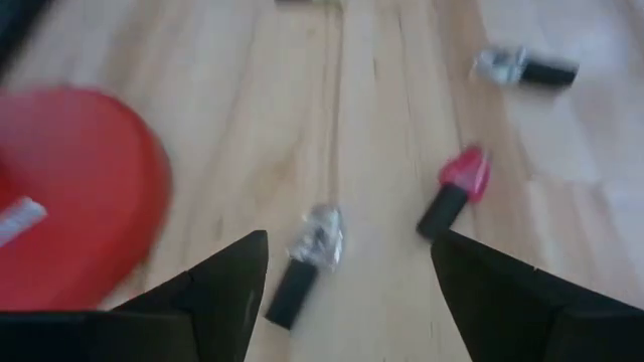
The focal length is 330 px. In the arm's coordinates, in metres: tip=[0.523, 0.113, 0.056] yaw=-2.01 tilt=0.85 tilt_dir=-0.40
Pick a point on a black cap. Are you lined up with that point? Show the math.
Black cap: at (305, 267)
Going straight down, the gripper lands at: (349, 283)
Gap right in the image ≈ -0.021 m
Gap up in the image ≈ 0.005 m
Image right, in the arm's axes = (cos(yaw), sin(yaw)) = (cos(-2.01), sin(-2.01)) = (-0.425, -0.905)
Image up, in the arm's axes = (-sin(yaw), cos(yaw)) = (0.905, -0.425)
Move = gap right × image right + gap up × image up = -0.021 × (-0.425, -0.905) + 0.005 × (0.905, -0.425) = (0.013, 0.017) m
Goal = tip + move = (0.523, 0.113) + (0.013, 0.017) = (0.536, 0.130) m
Distance to move = √(0.013² + 0.017²) = 0.021 m
Lined up (within 0.02 m)? 0.021 ≥ 0.02, so no
